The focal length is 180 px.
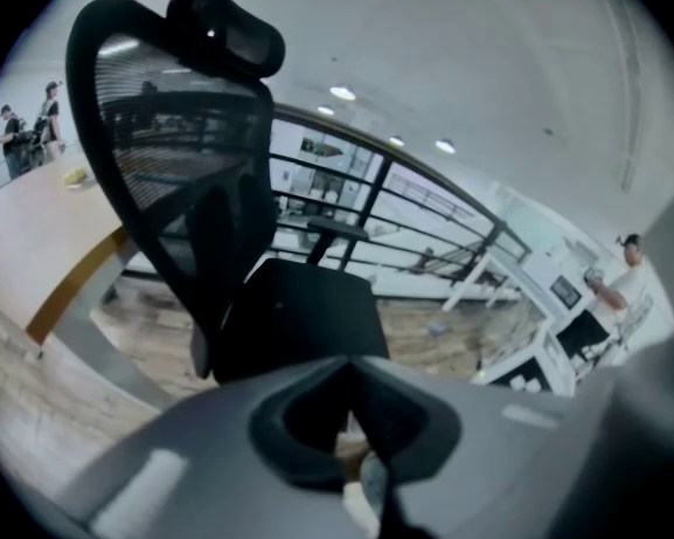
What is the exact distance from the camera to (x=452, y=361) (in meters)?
1.090

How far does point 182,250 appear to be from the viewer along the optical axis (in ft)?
0.627

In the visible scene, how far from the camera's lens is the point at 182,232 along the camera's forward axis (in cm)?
18.9

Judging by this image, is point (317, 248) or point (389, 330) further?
point (389, 330)

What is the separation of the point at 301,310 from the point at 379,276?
40.10 inches

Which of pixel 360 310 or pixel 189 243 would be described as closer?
pixel 189 243

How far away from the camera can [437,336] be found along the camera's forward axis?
4.131 ft

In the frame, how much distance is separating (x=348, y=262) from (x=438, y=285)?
109.4 centimetres

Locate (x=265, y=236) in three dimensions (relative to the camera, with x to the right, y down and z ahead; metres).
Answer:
(-0.211, -0.097, 0.499)

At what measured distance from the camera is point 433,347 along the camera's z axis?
1.148m

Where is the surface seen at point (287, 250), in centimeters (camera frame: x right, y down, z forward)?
(-30.9, -11.8, 108.9)

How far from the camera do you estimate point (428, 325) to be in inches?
52.18

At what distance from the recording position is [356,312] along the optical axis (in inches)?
23.21

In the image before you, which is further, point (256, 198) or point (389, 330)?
point (389, 330)

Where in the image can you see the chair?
(298, 322)

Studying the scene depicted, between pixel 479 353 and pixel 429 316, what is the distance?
641mm

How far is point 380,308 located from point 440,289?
0.873 m

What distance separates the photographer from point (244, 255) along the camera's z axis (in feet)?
1.266
